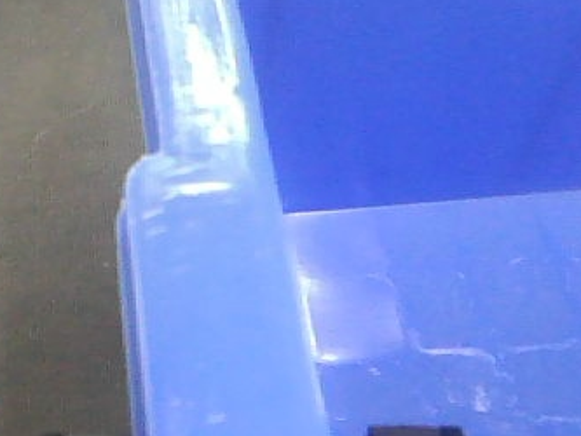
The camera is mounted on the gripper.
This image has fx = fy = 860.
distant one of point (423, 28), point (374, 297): point (374, 297)
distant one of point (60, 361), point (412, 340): point (60, 361)
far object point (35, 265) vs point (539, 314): point (35, 265)
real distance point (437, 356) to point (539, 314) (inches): 2
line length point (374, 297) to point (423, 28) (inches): 4
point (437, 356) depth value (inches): 12
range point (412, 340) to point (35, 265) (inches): 14
